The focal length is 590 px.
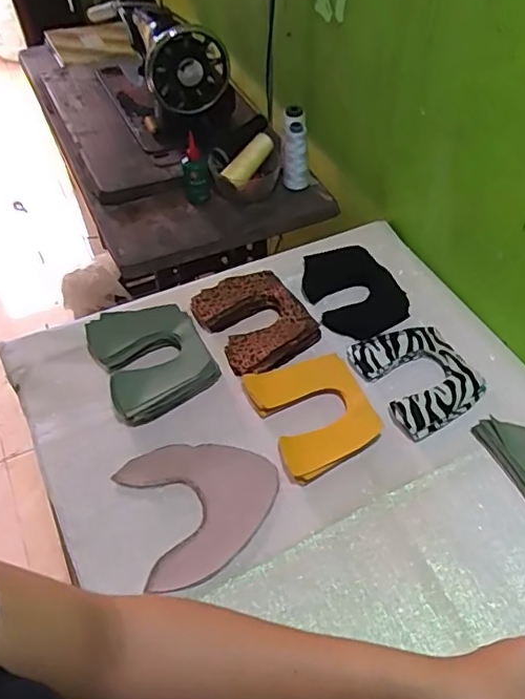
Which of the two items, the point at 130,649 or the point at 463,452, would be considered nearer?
the point at 130,649

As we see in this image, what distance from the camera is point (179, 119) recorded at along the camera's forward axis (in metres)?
1.11

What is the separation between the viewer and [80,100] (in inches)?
50.08

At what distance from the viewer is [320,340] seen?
821 mm

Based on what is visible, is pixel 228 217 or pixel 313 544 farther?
pixel 228 217

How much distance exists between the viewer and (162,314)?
80.7cm

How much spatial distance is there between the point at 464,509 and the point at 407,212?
47.8cm

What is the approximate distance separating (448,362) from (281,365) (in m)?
0.22

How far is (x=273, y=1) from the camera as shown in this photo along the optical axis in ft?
3.59

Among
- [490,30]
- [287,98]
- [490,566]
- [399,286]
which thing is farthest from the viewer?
[287,98]

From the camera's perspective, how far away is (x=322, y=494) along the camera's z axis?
65.6 cm

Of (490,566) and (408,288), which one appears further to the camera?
(408,288)

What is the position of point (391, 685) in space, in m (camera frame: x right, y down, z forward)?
(0.079, 0.207, 0.354)

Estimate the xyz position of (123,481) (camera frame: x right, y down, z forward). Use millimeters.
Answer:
(-155, 148, 674)

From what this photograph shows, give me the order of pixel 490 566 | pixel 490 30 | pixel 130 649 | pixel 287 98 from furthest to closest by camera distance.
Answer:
pixel 287 98 > pixel 490 30 > pixel 490 566 > pixel 130 649

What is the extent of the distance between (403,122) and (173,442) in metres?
0.57

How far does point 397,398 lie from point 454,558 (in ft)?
0.66

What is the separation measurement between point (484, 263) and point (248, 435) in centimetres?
39.8

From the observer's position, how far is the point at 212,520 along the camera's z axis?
2.097 feet

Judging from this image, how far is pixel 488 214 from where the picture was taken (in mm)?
752

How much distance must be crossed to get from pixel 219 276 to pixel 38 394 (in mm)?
295

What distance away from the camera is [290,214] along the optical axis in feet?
3.37

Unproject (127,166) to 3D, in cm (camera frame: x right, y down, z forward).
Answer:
(-23.9, -32.8, 107.6)
